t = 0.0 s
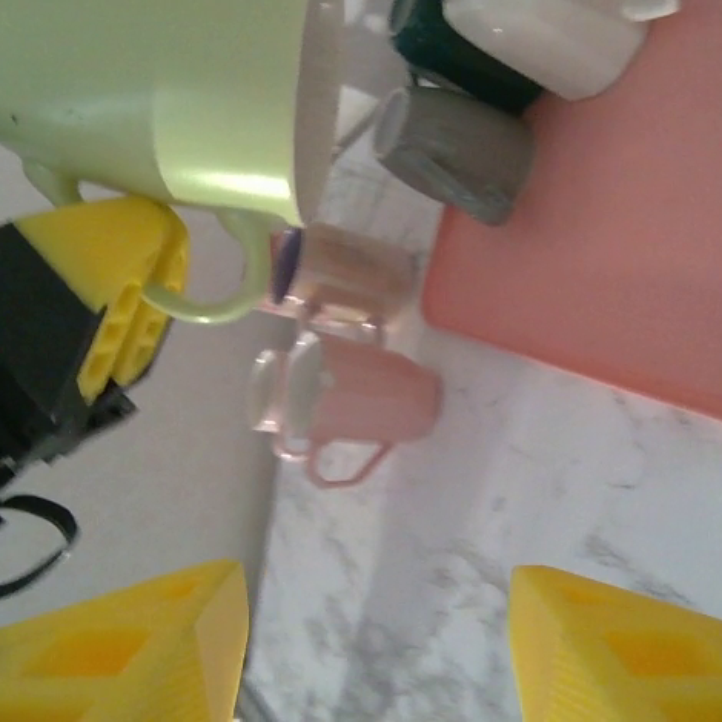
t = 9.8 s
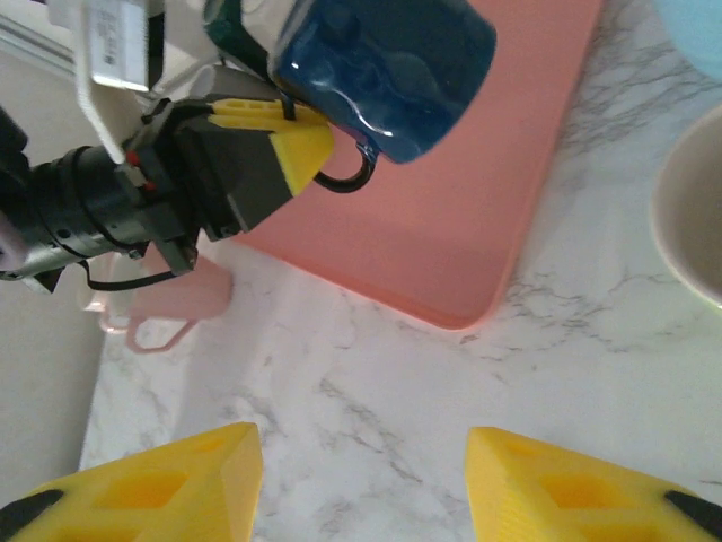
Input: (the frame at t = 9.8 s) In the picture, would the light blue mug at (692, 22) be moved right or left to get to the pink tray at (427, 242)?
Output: Left
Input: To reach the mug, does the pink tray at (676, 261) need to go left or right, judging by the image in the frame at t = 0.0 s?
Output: Left
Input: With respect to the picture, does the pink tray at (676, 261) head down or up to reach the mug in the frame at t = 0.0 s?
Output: Up
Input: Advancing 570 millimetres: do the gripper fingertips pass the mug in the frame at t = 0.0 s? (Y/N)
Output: Y
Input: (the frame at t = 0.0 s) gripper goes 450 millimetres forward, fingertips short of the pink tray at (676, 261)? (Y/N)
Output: N
